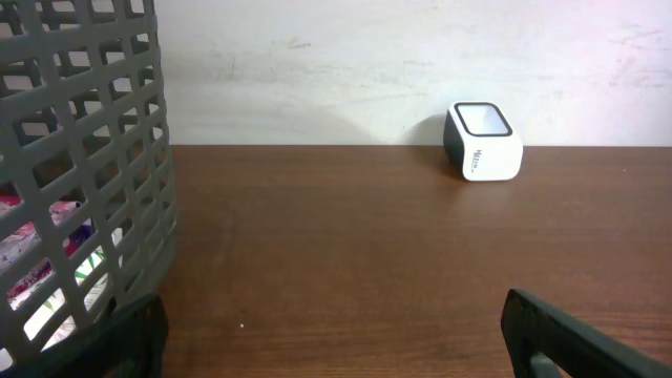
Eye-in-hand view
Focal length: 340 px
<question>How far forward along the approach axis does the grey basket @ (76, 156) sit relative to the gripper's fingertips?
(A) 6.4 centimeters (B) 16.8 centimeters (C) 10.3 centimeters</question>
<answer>C</answer>
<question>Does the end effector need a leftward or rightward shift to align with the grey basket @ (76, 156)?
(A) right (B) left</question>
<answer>B</answer>
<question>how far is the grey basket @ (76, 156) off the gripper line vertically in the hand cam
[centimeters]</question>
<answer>0.7 centimeters up</answer>
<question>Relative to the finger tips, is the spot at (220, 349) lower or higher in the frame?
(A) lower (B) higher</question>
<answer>A</answer>
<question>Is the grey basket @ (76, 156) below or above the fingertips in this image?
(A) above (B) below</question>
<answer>A</answer>
